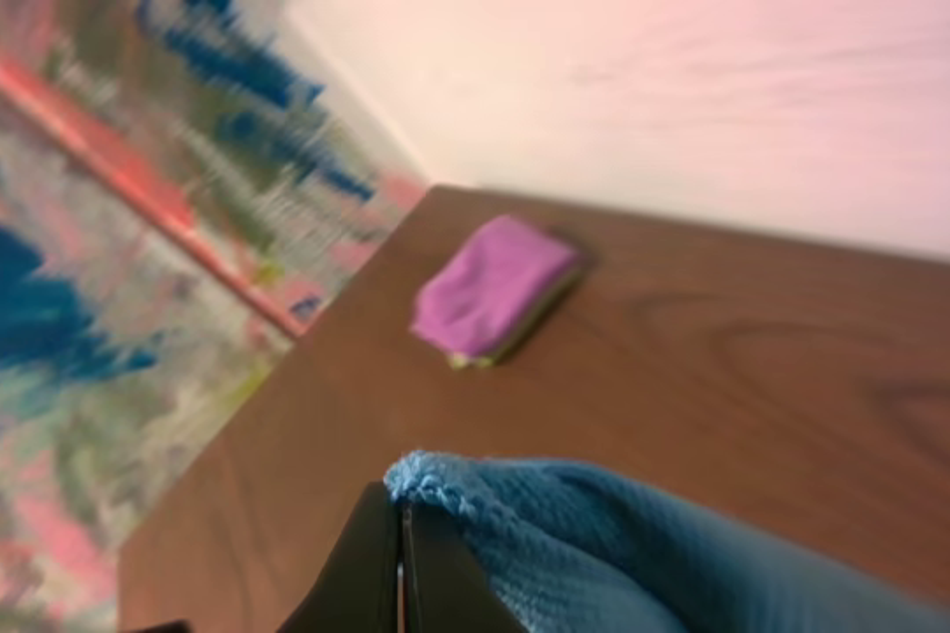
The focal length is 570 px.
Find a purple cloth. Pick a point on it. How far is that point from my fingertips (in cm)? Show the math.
Where the fingertips would meet: at (391, 523), depth ≈ 9.5 cm
Purple cloth: at (512, 261), depth ≈ 60.4 cm
Ahead = object depth - fingertip depth = 60.4 - 9.5 = 50.9 cm
Right of the fingertips ≈ 12.7 cm
Down from the fingertips ≈ -9.1 cm
Straight-line distance = √(ahead² + right² + down²) = √(50.9² + 12.7² + (-9.1)²) = 53.2 cm
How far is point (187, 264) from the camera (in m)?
1.120
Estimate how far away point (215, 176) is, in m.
1.088
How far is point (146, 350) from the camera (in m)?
1.141
